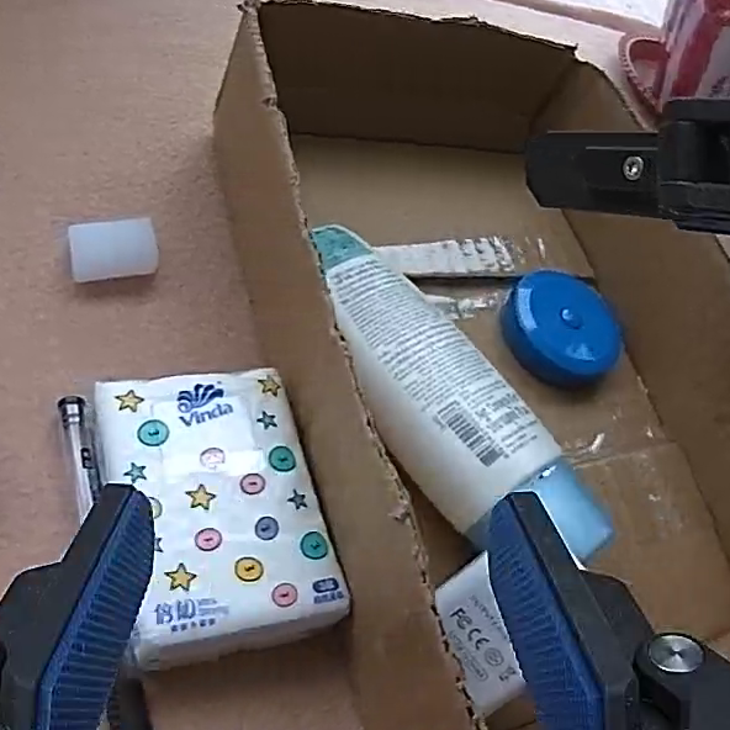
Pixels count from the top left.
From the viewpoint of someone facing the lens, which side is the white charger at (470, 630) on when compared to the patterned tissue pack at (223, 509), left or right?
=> left
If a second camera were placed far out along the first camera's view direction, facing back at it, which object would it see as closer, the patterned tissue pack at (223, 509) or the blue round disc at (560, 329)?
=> the blue round disc
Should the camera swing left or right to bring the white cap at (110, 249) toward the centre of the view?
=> left
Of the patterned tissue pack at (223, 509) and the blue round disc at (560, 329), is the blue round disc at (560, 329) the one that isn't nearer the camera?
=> yes
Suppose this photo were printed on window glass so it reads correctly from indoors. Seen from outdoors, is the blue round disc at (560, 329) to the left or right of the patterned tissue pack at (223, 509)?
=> left
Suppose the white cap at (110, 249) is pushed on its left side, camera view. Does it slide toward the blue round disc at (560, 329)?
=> yes
